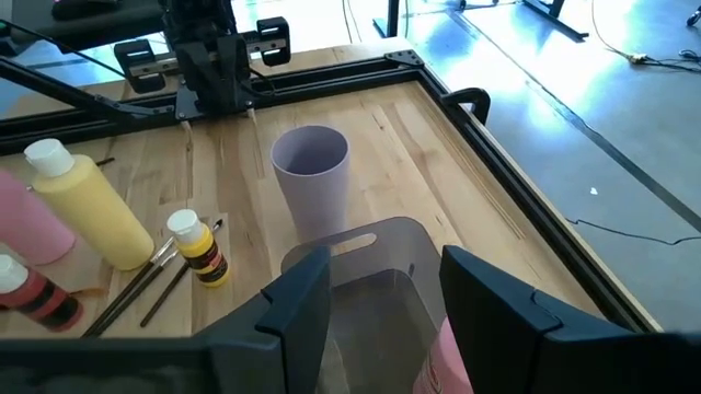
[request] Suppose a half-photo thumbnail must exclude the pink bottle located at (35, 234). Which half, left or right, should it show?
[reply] Right
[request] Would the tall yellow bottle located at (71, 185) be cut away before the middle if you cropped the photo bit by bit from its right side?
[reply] No
